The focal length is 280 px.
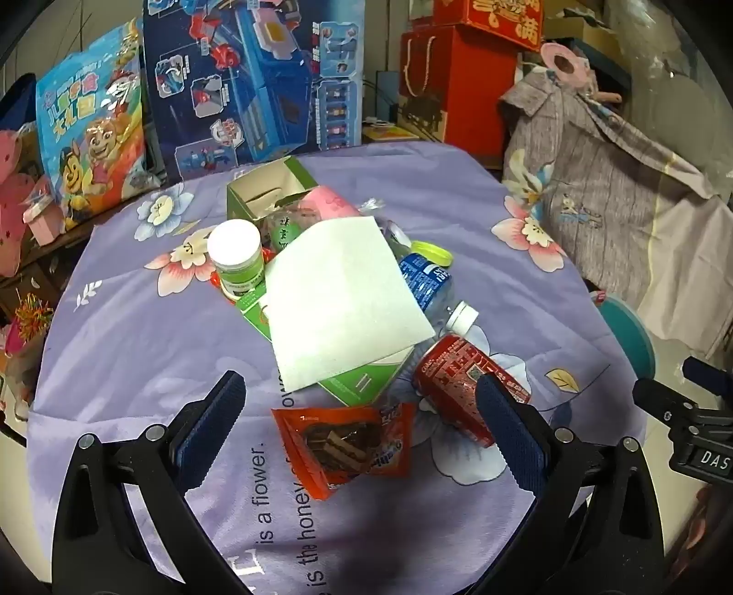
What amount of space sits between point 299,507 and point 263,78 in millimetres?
601

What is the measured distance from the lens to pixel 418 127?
28.24 inches

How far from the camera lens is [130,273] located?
317 millimetres

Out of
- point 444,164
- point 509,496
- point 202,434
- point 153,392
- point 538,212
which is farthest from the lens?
point 538,212

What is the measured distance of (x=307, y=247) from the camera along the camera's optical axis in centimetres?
25.6

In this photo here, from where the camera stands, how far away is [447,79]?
498mm

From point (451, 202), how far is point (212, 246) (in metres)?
0.380

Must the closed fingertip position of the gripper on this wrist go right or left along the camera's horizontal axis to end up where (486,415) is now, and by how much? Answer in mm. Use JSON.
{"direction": "right", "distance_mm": 50}

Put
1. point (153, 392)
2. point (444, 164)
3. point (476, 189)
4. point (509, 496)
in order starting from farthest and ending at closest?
point (444, 164), point (476, 189), point (153, 392), point (509, 496)

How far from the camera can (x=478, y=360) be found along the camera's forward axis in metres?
0.210

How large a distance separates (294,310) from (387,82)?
2.971 ft

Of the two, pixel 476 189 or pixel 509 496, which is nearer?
pixel 509 496

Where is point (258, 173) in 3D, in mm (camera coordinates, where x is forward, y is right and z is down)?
(301, -121, -149)

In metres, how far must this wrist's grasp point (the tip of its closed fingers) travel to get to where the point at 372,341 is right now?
0.093

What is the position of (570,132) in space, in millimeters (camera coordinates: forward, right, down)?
(456, 521, -406)

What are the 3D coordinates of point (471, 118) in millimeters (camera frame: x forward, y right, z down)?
(574, 289, -458)

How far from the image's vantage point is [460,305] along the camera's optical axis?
253 mm

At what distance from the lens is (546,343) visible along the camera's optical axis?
0.877ft

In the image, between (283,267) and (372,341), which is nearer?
(372,341)

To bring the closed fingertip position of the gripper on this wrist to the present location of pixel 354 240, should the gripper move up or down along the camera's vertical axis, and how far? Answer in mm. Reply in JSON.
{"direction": "up", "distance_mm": 87}

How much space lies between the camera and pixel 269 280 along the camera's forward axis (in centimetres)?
27.0

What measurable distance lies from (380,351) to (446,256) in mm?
190

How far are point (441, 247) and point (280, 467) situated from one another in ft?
1.082

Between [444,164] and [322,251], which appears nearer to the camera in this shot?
[322,251]

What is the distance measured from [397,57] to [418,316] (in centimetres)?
95.2

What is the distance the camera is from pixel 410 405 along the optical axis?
18.7 cm

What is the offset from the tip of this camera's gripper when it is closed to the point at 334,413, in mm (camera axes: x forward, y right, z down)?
(33, -15, 37)
